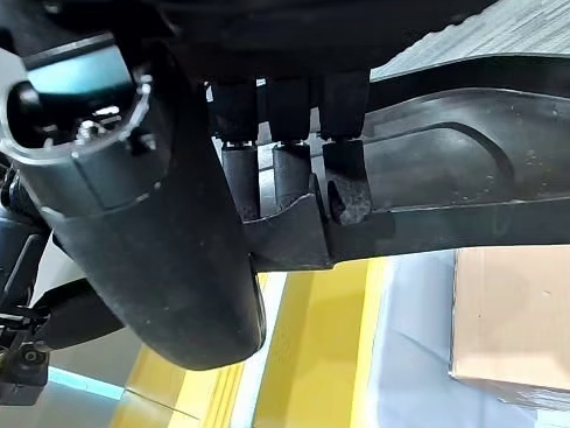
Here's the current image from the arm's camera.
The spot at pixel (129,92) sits 5.4 centimetres from the camera.
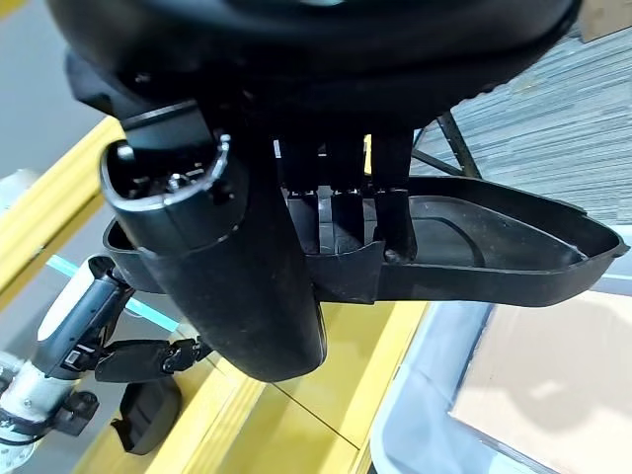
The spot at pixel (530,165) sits 118.0 centimetres from the camera.
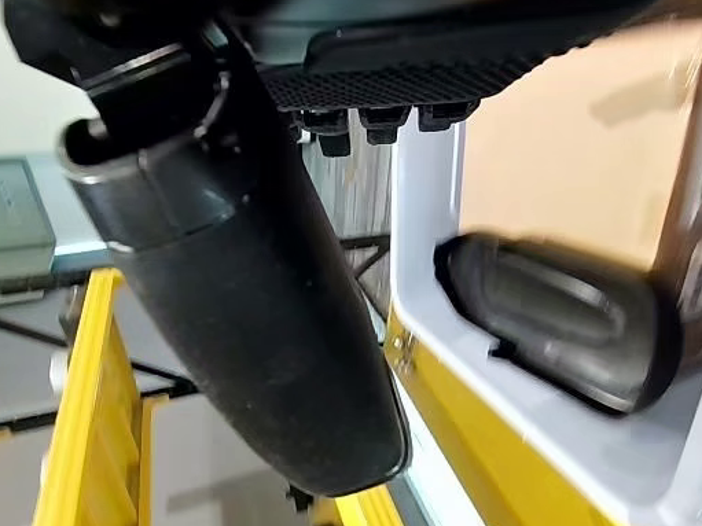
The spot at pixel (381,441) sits 9.6 centimetres from the camera.
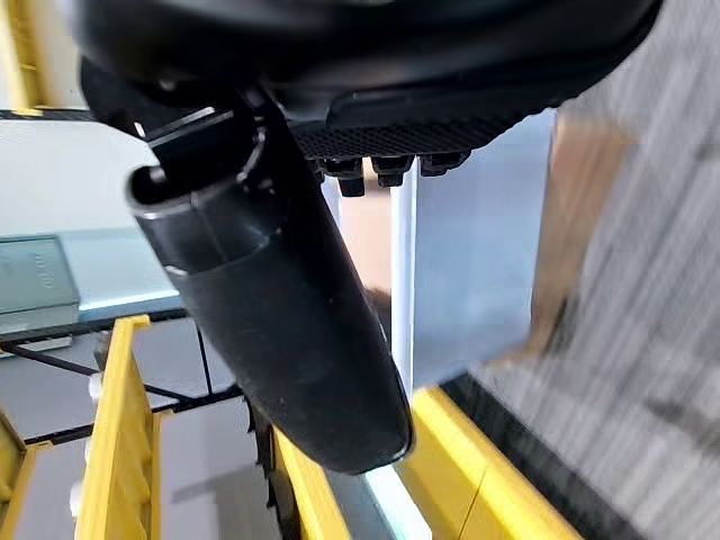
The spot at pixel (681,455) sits 55.0 centimetres from the camera.
